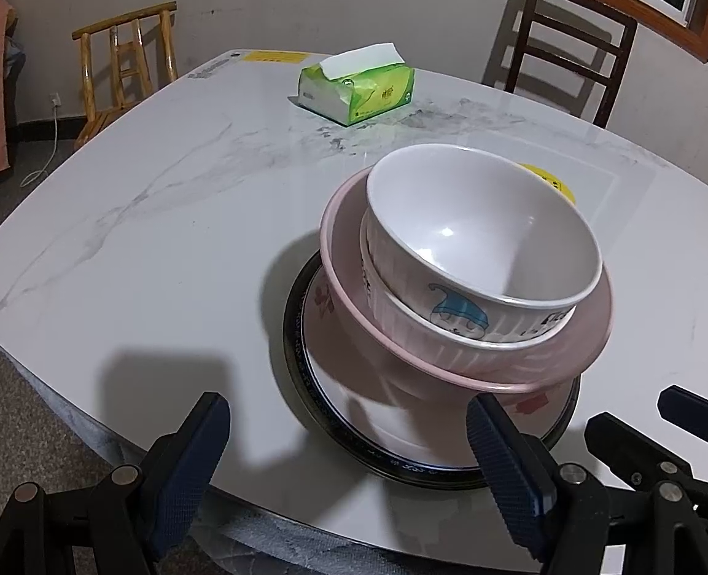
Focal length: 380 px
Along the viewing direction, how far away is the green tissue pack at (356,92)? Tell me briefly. 408 millimeters, roughly.
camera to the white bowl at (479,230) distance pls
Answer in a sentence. It's roughly 207 millimeters from the lens.
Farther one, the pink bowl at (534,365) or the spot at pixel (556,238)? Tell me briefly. Farther: the spot at pixel (556,238)
